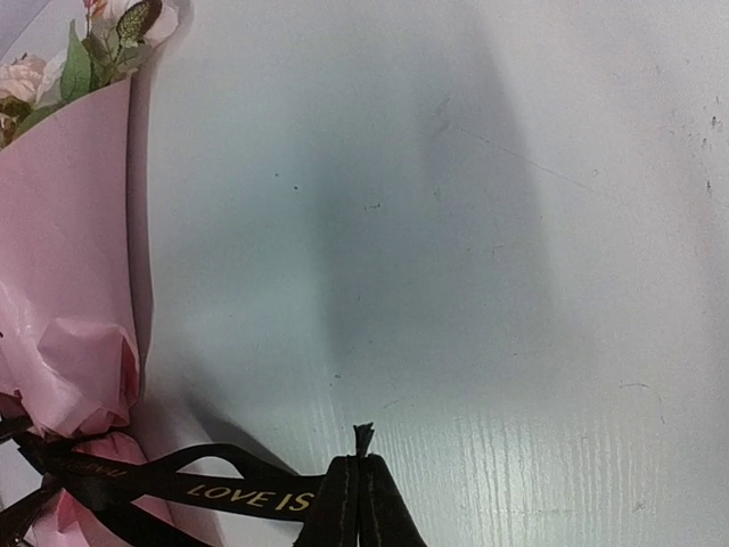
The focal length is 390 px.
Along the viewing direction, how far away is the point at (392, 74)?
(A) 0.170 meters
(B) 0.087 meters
A
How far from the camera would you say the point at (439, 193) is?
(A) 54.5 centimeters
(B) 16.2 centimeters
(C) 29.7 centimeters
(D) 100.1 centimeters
B
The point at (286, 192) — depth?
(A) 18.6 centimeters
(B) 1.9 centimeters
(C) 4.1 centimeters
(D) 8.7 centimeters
A
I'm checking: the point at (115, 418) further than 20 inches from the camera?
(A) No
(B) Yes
A
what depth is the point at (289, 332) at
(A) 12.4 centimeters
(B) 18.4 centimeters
B
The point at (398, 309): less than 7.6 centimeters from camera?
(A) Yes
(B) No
B
